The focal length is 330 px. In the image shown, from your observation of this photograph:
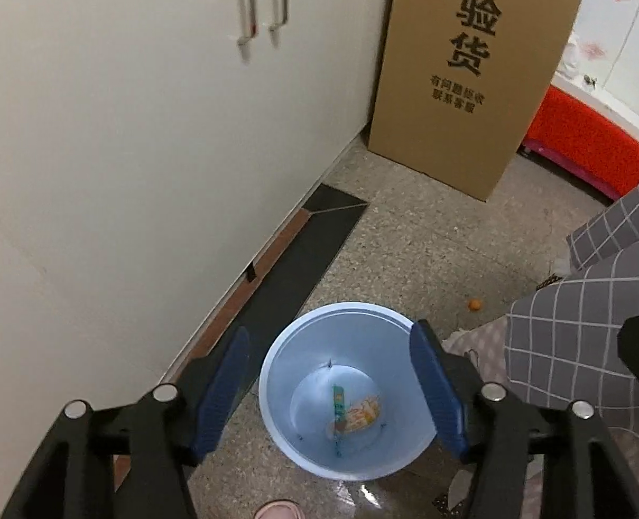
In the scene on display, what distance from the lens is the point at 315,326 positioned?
0.468m

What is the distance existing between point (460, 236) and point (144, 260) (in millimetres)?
804

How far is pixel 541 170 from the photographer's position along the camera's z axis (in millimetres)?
1074

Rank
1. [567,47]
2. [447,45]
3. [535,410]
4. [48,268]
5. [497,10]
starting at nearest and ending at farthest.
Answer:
[535,410] → [48,268] → [497,10] → [447,45] → [567,47]

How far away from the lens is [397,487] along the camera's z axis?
0.533 meters

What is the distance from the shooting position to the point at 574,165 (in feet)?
3.176

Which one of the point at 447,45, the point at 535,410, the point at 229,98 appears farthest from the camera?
the point at 447,45

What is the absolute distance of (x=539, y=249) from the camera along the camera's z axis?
863 mm

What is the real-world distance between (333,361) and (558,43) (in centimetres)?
88.7

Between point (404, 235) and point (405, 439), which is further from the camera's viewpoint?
point (404, 235)

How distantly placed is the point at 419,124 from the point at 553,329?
775 mm

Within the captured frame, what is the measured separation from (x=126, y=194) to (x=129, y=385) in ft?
1.113

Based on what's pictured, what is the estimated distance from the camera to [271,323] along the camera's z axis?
0.721m

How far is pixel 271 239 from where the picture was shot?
0.789 meters

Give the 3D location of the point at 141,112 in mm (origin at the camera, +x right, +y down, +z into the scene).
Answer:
(-185, -149, 275)

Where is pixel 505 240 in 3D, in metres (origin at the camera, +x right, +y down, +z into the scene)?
(0.564, -0.052, 0.875)

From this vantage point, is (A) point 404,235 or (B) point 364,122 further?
(B) point 364,122

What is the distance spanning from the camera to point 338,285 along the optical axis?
0.778 meters

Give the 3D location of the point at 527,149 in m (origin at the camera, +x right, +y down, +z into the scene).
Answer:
(0.867, -0.453, 1.101)

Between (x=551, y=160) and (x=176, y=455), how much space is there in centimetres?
156.2

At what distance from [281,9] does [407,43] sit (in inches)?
19.23

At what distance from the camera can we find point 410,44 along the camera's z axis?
2.264 ft
